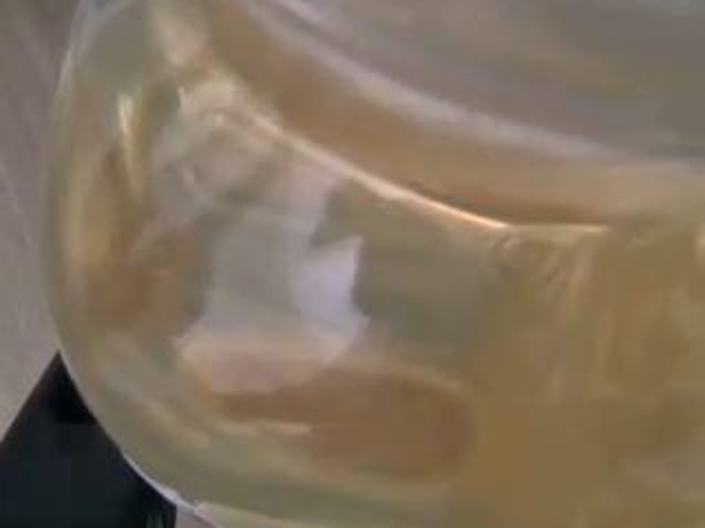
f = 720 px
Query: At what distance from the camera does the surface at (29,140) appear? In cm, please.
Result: It's 40.5 centimetres away.
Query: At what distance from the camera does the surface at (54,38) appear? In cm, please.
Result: It's 44.3 centimetres away.
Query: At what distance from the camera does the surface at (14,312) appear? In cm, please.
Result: It's 36.4 centimetres away.
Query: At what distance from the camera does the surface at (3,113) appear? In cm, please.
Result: It's 40.0 centimetres away.
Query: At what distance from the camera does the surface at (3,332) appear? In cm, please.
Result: It's 35.6 centimetres away.
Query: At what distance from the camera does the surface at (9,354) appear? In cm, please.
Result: It's 35.5 centimetres away.
